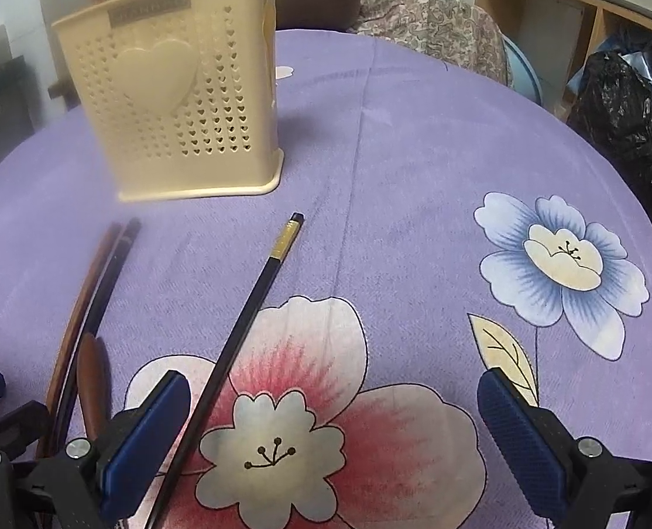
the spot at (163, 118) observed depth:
20.1 centimeters
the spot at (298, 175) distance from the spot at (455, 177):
12.0 centimeters
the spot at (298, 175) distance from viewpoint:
26.3 centimeters
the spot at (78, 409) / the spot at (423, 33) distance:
83.1 centimeters
